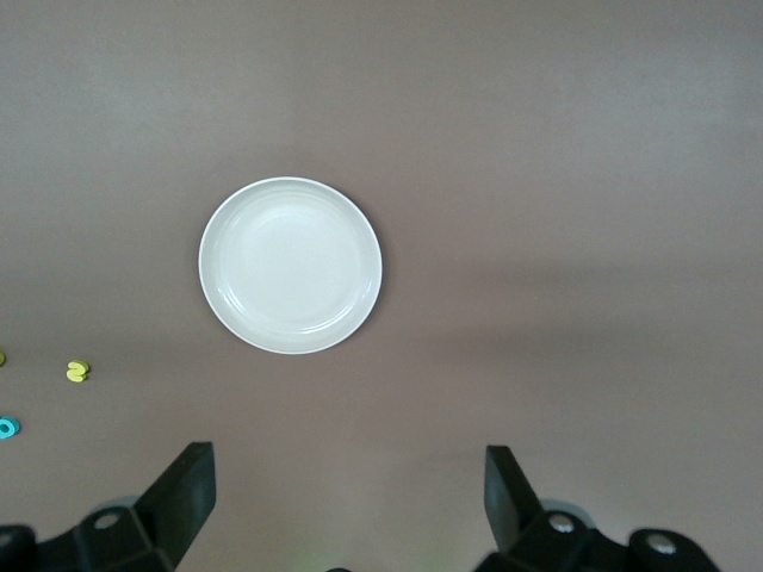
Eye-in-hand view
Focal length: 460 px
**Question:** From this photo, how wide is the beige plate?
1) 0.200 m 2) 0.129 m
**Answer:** 1

